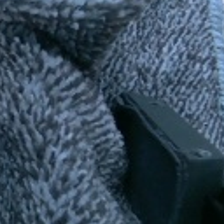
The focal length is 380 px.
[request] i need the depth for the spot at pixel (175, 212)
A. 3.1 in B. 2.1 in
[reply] A. 3.1 in
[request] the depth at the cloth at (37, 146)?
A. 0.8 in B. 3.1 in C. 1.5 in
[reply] B. 3.1 in
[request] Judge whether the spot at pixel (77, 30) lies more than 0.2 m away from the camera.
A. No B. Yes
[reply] A. No
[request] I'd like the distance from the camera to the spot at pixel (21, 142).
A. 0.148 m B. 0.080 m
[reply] B. 0.080 m
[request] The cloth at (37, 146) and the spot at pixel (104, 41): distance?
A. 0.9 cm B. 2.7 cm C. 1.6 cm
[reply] B. 2.7 cm
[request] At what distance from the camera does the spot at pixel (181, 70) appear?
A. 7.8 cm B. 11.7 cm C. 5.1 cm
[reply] B. 11.7 cm
